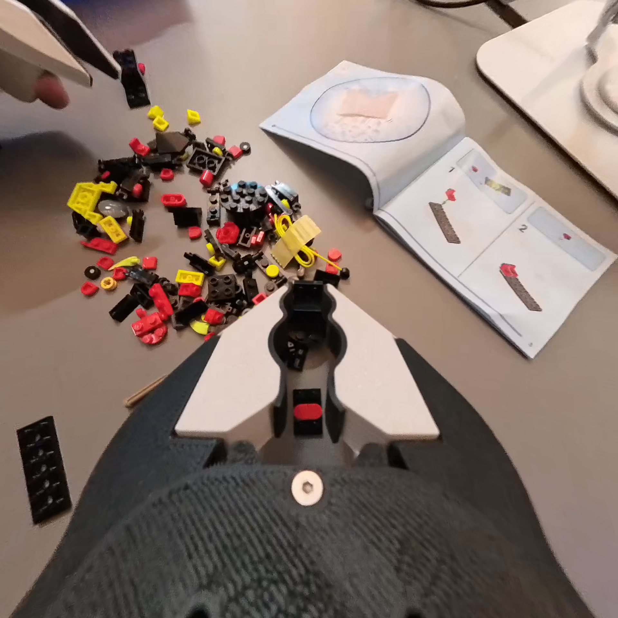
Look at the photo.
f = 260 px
estimated depth of the long black plate seen at (x=43, y=468): 13.5 cm
camera distance difference pixel (x=423, y=411) vs pixel (x=495, y=573): 2.8 cm
direct distance the long black plate seen at (x=43, y=468)–pixel (x=423, y=411): 18.9 cm
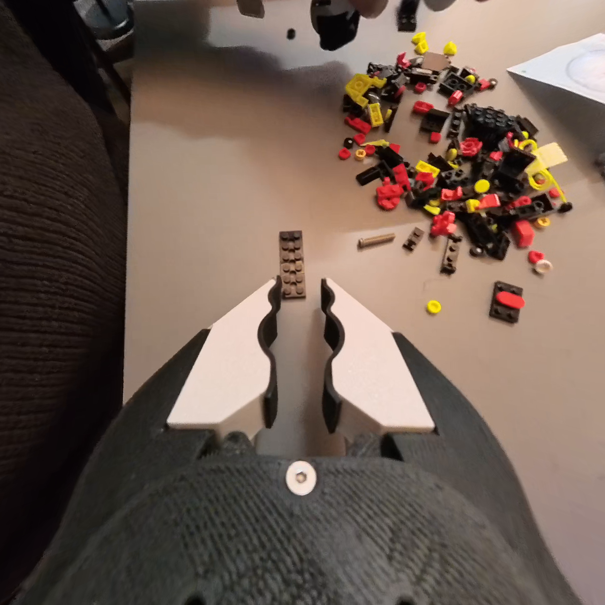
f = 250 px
estimated depth of the long black studded plate seen at (x=291, y=264): 17.3 cm
direct distance pixel (x=6, y=530)–the long black studded plate seen at (x=291, y=264): 19.7 cm
